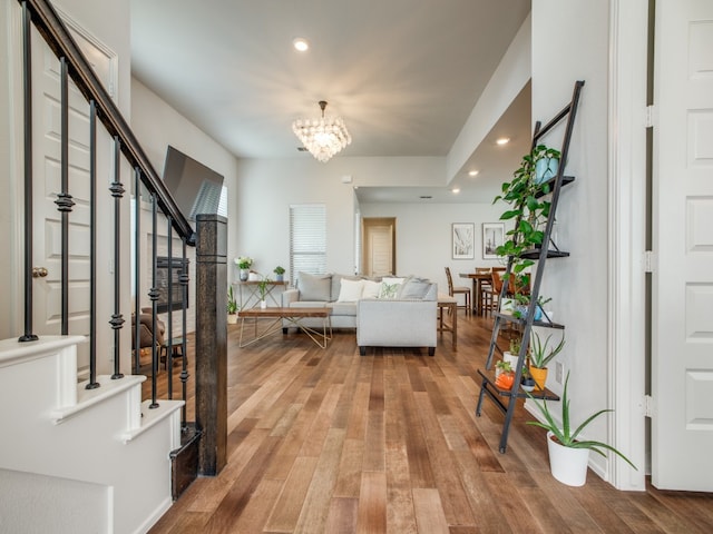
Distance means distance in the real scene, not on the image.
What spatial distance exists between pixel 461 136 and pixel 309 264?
3.51m

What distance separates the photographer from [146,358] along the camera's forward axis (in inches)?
135

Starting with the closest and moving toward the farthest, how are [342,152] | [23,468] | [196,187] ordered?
[23,468]
[196,187]
[342,152]

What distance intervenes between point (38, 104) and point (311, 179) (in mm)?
4641

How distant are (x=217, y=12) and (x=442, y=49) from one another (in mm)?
2068

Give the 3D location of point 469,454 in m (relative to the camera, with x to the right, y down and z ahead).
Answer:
(0.59, 0.98, 1.70)

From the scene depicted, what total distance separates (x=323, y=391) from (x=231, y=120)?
411 cm

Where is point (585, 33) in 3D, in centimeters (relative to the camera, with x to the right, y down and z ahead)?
(117, -120, 167)

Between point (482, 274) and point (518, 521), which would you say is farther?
point (482, 274)

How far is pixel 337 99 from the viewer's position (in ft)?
13.5

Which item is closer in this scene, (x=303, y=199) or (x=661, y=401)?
(x=661, y=401)

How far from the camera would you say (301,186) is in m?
6.33

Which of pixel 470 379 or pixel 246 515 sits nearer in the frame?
pixel 246 515

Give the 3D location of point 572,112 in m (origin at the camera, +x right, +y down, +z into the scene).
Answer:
(1.10, -0.79, 1.67)

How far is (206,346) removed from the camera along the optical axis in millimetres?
1455

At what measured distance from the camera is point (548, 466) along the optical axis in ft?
5.22

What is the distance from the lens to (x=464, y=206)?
8156 millimetres

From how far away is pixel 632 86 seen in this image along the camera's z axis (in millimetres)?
1432

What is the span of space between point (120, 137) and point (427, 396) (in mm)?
2409

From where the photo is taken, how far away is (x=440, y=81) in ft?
12.2

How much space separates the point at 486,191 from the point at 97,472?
7410 millimetres

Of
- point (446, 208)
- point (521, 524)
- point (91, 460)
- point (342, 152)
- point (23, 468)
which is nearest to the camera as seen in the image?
point (23, 468)

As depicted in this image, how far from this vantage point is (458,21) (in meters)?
2.85
